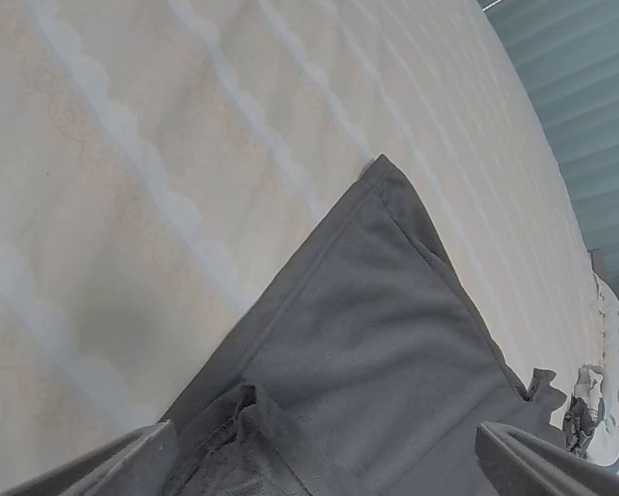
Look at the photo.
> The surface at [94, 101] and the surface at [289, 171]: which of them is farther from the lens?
surface at [289, 171]
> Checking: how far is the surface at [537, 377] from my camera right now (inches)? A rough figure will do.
16
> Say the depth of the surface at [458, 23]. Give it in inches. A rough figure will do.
23
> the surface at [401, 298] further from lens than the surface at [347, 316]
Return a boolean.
true
